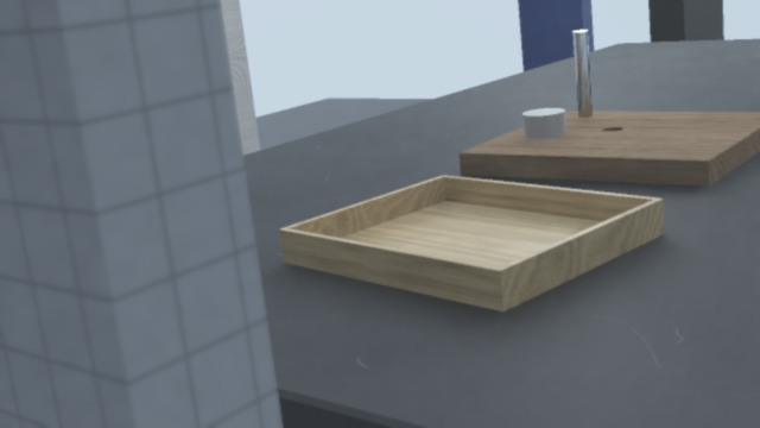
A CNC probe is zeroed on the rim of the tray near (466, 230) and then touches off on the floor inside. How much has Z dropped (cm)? 1.4
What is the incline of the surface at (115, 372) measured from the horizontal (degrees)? 90
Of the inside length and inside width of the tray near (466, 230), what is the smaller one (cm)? 11.1
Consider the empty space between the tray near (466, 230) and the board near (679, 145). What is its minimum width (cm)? 6.6
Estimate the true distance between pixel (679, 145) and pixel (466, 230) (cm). 16.1
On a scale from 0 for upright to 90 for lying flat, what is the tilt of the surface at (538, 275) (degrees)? 0
